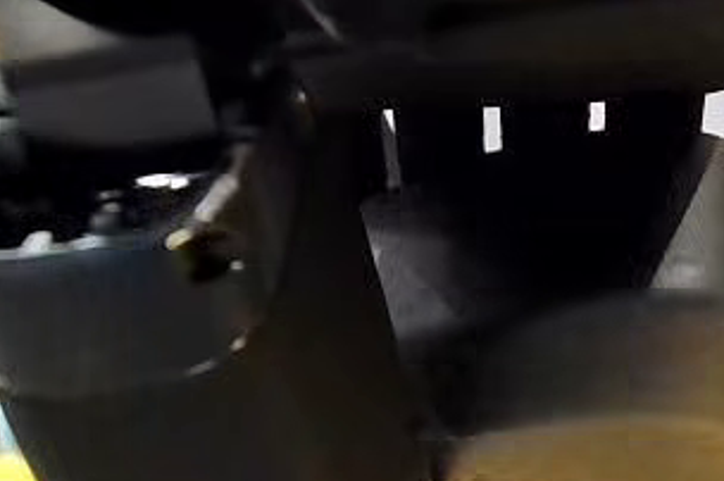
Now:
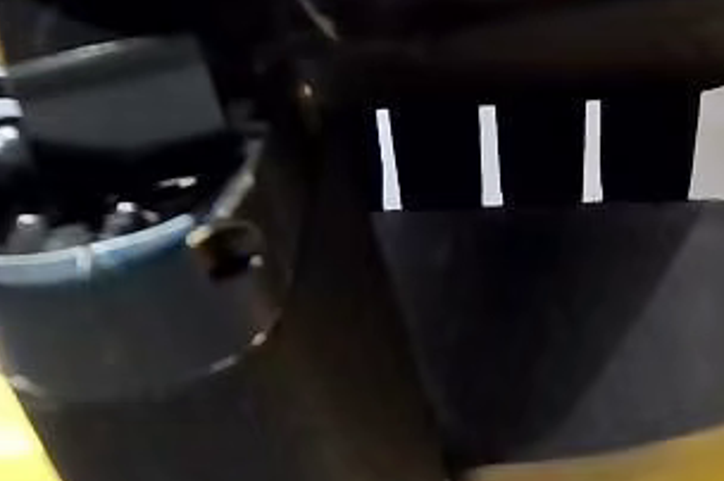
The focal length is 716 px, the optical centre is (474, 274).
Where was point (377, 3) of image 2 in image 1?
on the gripper
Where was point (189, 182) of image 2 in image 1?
on the gripper
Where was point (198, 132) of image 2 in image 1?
on the gripper
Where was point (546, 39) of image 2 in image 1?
on the gripper
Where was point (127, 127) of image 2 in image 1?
on the gripper
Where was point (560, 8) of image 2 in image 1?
on the gripper
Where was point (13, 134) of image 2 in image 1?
on the gripper
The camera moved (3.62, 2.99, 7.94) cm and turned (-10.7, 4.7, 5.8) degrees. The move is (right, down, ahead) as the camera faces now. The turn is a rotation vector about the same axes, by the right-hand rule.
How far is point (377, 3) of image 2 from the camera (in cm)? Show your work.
In image 1: it moves with the camera, so can't triangulate
Depth by eye ≈ 6.4 cm
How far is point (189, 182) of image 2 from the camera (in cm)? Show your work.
In image 1: it moves with the camera, so can't triangulate
Depth by eye ≈ 6.5 cm
